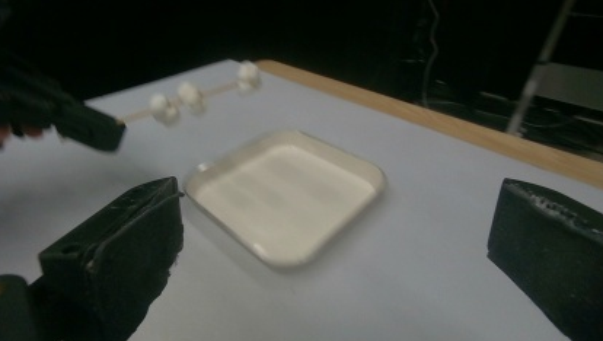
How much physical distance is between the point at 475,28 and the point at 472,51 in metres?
0.10

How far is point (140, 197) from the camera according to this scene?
0.07 meters

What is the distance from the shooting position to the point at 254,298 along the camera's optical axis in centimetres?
21.9

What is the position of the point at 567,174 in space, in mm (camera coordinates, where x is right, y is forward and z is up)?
(287, 338, -4)

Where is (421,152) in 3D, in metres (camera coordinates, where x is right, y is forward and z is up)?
(0.137, 0.361, 0.021)

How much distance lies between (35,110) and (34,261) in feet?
0.40

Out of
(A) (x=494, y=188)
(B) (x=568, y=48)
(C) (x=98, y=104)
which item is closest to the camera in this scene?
(A) (x=494, y=188)

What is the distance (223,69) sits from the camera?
598 millimetres

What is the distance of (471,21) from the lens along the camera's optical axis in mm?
1462

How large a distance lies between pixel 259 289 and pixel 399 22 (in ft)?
5.26

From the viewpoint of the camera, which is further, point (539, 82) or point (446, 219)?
point (539, 82)

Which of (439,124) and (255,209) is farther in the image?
(439,124)

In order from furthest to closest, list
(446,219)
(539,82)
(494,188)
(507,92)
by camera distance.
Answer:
(507,92) → (539,82) → (494,188) → (446,219)

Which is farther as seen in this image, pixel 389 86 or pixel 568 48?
pixel 389 86

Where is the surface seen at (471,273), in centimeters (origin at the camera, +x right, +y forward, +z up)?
(12.6, 23.2, -7.6)

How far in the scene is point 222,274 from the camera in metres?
0.23

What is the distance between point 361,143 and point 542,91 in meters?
1.43

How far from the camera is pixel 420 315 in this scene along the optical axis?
8.16 inches

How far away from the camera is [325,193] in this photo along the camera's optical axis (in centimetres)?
30.4

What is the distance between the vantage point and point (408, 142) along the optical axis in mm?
379

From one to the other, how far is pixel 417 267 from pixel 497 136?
0.915 ft

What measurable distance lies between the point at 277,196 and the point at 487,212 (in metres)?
0.19

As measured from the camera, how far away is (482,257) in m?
0.24
